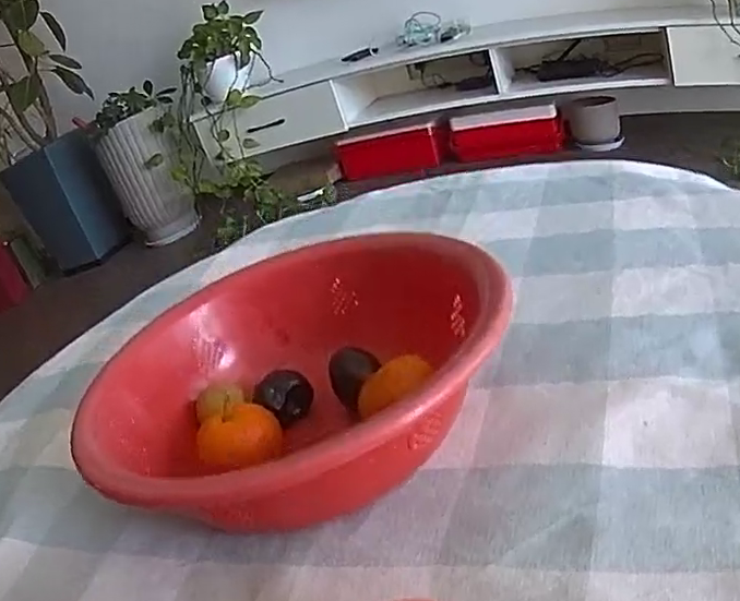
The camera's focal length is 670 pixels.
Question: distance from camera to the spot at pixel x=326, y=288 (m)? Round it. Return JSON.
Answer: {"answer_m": 0.36}

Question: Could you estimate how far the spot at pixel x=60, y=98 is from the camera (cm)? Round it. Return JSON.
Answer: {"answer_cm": 245}

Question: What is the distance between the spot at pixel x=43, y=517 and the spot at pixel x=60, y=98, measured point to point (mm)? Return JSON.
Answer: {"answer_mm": 2583}

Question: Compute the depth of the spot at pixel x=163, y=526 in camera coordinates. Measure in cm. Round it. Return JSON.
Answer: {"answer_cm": 28}

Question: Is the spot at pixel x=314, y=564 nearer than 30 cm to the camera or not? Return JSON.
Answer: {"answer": true}

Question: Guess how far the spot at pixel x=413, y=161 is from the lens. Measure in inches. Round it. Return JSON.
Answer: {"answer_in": 87}

